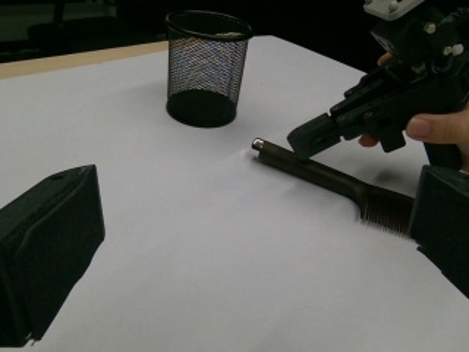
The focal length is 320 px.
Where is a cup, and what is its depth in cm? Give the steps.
Position in the image: (198, 91)
Edge pixels: (169, 68), (244, 68)
Span in pixels = 244 − 169 = 75 px
Real span ≈ 7.7 cm
Depth = focal length × real span / span in pixels = 320 × 7.7 / 75 = 32.9 cm
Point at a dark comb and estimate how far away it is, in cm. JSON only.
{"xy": [386, 207], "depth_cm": 28.0}
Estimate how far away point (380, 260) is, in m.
0.243
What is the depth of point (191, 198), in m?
0.263
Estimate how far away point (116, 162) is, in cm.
28.5
